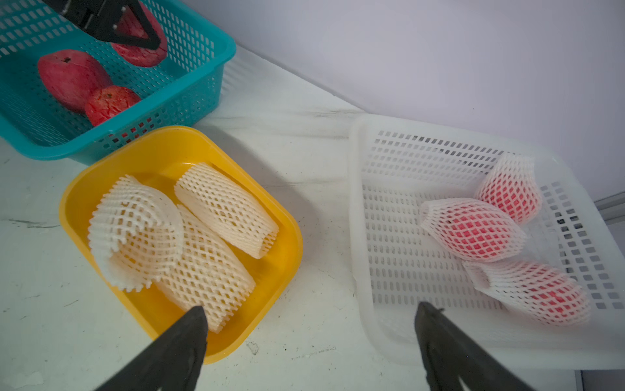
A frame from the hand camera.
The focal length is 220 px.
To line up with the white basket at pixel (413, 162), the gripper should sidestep right.
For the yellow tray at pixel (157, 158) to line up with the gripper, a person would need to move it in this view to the right.
